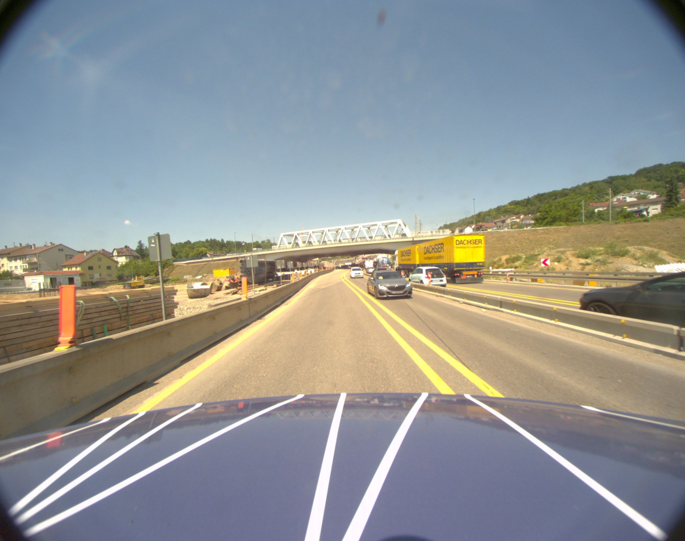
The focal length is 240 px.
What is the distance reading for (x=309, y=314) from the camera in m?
9.67

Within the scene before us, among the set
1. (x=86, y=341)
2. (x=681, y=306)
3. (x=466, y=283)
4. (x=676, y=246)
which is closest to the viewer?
(x=681, y=306)

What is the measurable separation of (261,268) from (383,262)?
32.8m

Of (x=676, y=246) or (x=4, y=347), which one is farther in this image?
(x=676, y=246)

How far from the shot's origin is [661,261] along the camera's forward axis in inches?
963

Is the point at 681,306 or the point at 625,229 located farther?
the point at 625,229

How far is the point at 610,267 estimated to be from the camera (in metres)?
25.8

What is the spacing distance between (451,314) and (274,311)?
729 centimetres

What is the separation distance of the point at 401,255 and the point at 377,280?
2103 cm

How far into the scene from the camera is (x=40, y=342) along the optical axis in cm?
498

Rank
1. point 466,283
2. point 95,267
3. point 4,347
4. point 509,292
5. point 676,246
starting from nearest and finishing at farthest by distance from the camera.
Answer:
point 4,347, point 509,292, point 466,283, point 676,246, point 95,267

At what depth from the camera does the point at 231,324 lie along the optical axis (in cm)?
660

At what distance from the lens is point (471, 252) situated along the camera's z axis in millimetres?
18472

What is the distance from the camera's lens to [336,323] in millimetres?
7609

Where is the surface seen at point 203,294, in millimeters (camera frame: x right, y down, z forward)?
(-12139, 1824, 20814)

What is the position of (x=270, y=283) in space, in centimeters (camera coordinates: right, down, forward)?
(-757, 108, 2494)

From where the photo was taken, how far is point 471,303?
30.6 ft

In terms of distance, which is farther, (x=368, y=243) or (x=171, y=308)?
(x=368, y=243)

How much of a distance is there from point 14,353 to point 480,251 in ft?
72.7

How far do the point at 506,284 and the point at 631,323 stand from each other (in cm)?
1453

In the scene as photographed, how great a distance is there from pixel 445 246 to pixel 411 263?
8644 millimetres

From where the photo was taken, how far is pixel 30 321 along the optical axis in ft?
15.8

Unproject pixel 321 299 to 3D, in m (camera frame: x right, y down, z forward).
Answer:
(-1.35, 1.57, 14.35)
